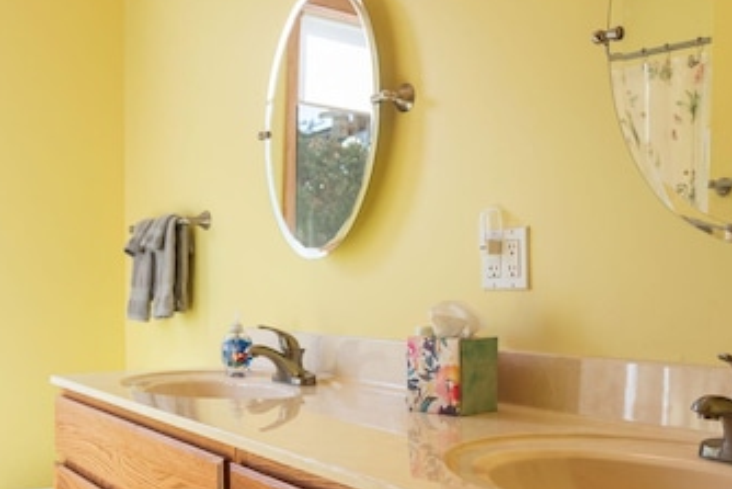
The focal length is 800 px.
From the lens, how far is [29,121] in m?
2.75

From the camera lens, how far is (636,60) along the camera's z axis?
1320 millimetres

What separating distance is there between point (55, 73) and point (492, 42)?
1851mm

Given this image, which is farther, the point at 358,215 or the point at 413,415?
the point at 358,215

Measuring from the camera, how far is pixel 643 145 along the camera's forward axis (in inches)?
51.0

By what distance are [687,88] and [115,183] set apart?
7.19ft

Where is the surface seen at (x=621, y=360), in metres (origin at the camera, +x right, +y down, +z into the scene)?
(0.39, 0.18, 1.30)

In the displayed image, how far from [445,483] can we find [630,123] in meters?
0.71

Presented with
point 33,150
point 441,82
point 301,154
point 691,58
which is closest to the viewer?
point 691,58

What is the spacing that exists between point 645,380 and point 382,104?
0.82 meters

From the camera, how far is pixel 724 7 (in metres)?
1.22

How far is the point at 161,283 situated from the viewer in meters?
2.42

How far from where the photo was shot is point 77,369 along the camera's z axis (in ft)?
9.28

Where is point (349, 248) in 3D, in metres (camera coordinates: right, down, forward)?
(-0.04, 0.01, 1.88)

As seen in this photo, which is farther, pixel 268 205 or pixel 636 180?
pixel 268 205

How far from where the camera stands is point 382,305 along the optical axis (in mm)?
1774

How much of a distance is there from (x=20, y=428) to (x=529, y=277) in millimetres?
2020

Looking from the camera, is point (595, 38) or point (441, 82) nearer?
point (595, 38)

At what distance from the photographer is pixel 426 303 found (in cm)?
167

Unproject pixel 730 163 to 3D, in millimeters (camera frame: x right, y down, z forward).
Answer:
(501, -110, 1197)

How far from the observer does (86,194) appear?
2.86 metres

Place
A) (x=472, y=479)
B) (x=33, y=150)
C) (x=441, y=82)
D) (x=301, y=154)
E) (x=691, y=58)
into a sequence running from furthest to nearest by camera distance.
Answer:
1. (x=33, y=150)
2. (x=301, y=154)
3. (x=441, y=82)
4. (x=691, y=58)
5. (x=472, y=479)

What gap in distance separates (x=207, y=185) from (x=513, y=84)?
1.19m
